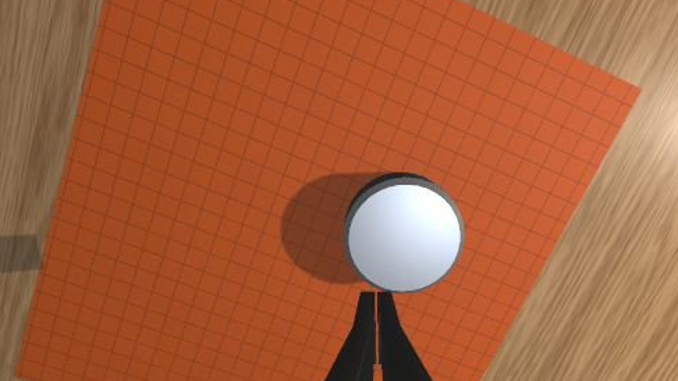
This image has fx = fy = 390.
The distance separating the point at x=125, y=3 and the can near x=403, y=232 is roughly 9.4 inches.
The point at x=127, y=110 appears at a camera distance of 11.6 inches.
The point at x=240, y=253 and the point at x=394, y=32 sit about 7.8 inches from each other.
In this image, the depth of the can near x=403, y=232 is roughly 10.4 inches.
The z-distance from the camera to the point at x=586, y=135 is 10.9 inches.
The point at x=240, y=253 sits 12.2 inches from the camera.
